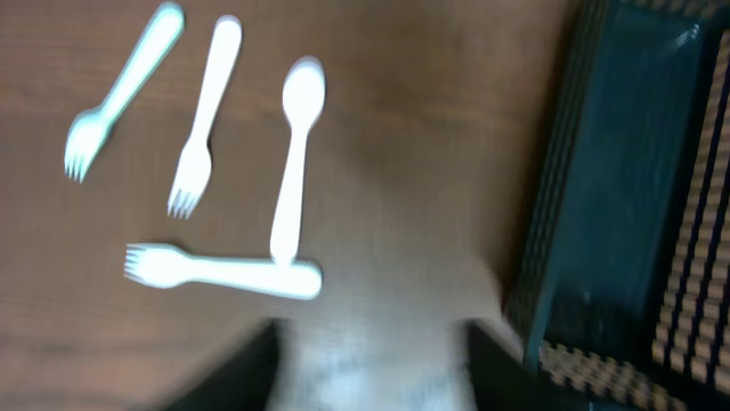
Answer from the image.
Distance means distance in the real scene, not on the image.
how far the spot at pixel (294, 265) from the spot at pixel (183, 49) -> around 20.1 cm
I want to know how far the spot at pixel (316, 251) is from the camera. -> around 29.3 cm
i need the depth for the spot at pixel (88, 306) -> around 29.6 cm
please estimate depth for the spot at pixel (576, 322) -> around 28.2 cm
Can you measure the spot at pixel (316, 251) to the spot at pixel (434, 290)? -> around 9.7 cm
